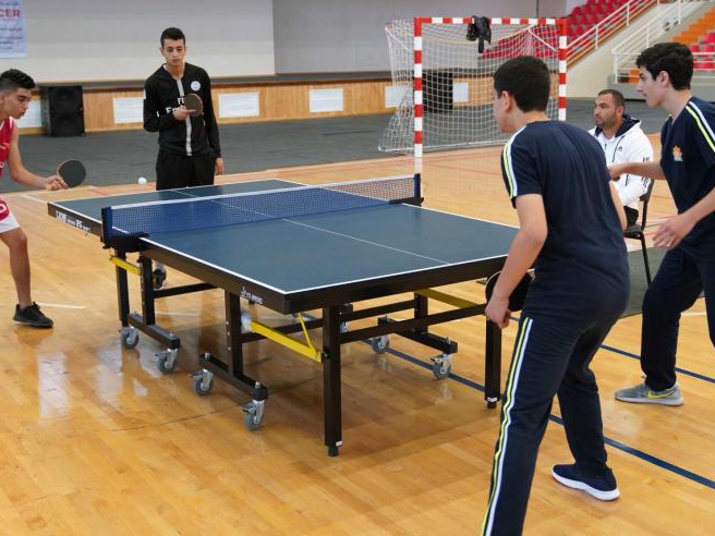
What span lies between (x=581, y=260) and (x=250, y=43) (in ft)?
64.1

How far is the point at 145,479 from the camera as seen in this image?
3.76m

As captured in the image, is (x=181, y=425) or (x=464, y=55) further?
(x=464, y=55)

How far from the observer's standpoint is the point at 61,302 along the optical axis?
21.1ft

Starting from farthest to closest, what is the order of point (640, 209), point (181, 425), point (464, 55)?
point (464, 55)
point (640, 209)
point (181, 425)

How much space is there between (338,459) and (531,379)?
133 cm

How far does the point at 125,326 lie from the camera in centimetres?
558

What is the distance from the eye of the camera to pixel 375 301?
6389 mm

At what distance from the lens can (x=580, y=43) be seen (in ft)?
83.0

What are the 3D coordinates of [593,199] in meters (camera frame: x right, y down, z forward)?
(0.73, -0.21, 2.87)

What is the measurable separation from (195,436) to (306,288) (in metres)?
1.03

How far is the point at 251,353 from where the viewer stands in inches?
213

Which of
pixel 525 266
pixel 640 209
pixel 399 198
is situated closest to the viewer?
pixel 525 266

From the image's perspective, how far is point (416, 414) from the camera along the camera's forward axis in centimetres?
445

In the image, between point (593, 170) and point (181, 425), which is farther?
point (181, 425)

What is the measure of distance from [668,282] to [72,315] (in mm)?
3824

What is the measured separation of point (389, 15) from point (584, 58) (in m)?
5.27

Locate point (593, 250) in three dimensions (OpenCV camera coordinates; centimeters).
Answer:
(72, -6, 286)

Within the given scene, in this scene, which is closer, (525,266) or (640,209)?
(525,266)

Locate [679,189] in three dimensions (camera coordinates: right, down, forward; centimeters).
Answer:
(134, -33, 387)

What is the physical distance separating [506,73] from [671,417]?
2.18 meters

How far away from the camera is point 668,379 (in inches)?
174

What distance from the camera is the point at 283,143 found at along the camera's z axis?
15.6 meters
